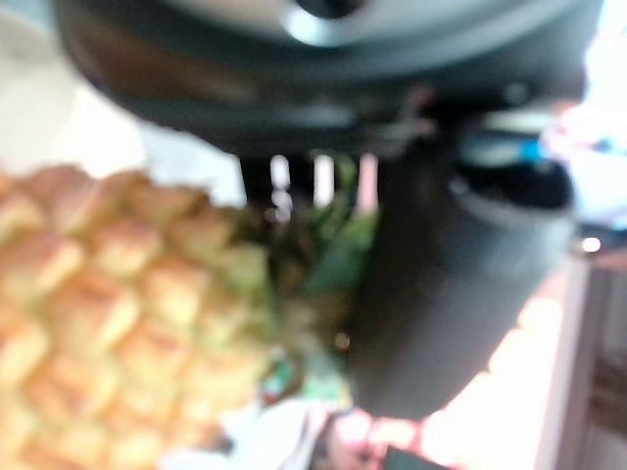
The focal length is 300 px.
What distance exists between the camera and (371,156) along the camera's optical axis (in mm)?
71

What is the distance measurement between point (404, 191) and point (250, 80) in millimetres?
34

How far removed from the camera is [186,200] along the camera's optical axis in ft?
0.310

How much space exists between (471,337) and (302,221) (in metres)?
0.064

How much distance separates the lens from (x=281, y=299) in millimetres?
102

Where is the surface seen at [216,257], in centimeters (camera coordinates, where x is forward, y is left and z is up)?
(9.3, 3.5, -0.3)

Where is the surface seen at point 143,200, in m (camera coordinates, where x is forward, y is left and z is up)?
(0.091, 0.056, 0.014)

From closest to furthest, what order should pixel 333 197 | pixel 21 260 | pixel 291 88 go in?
pixel 291 88 → pixel 21 260 → pixel 333 197

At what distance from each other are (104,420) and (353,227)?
0.305ft

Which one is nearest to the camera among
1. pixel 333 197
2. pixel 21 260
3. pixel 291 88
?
pixel 291 88

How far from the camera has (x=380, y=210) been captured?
71mm

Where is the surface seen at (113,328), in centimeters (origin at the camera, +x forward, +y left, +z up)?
(8.0, 5.7, -2.2)

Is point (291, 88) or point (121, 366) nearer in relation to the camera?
point (291, 88)

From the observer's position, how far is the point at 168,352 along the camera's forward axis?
81 millimetres

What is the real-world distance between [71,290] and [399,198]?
0.290 feet

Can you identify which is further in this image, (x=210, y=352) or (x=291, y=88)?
(x=210, y=352)

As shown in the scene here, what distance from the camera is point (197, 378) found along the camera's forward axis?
0.086 m

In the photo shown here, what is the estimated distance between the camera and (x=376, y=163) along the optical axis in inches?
3.72

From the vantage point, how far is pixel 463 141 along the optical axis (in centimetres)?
5.6

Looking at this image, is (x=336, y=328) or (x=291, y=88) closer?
(x=291, y=88)

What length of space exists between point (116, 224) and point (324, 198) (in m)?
0.066

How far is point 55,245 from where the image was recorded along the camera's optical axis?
81 mm

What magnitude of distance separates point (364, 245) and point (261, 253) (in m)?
0.036
